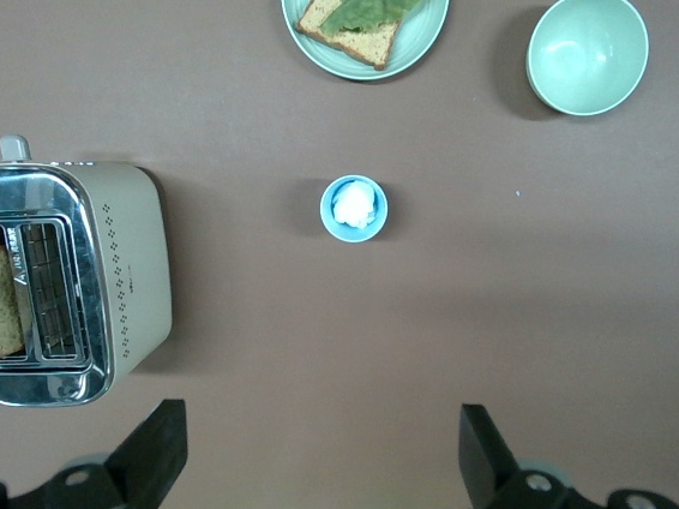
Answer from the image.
Input: Ranking the surface at <544, 229> and the surface at <119, 468> by distance from the camera, which comes out farther?
1. the surface at <544, 229> 2. the surface at <119, 468>
Output: 1
Input: Ranking the surface at <456, 141> and the surface at <289, 460> by distance from the camera, which comes out farther?
1. the surface at <289, 460> 2. the surface at <456, 141>
Output: 1
Input: Ranking the surface at <427, 18> and the surface at <546, 456> by distance from the camera, which comes out farther?
1. the surface at <546, 456> 2. the surface at <427, 18>
Output: 1
Input: What distance is the surface at <385, 147> from the camera at?
1. 0.39m 2. 0.60m 3. 1.42m 4. 0.92m
Output: 2
Input: What's the length of the vector from the surface at <544, 229> to the surface at <385, 147>?
1. 0.38m 2. 0.60m 3. 0.24m
Output: 3
Input: Determine the distance from the surface at <119, 468> to the surface at <546, 456>.
1. 0.70m 2. 0.37m
Output: 1
